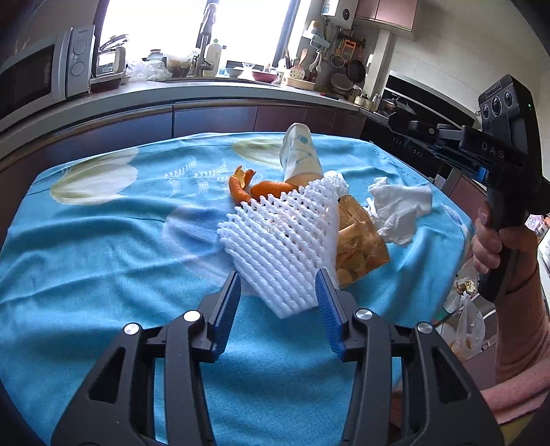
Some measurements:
distance from the surface at (141, 277) to the surface at (101, 208), in cm? Answer in JSON. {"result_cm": 11.0}
What is the distance between the camera and the gold snack wrapper at pixel (361, 247), in cm? Answer in JSON. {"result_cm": 17.8}
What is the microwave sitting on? The microwave is sitting on the kitchen counter.
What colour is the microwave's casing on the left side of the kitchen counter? The microwave's casing is silvery grey.
What distance separates the crumpled tissue at pixel (399, 209) from the blue flowered tablecloth at pixel (103, 240), in cm? Answer in JSON. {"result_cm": 29.1}
how far the tipped paper cup at pixel (301, 151) from the gold snack wrapper at pixel (361, 247)
Measure in cm. Answer in JSON. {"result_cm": 13.6}
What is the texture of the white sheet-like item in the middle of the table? It has a bumpy texture, with rows of small raised bumps like bubble wrap.
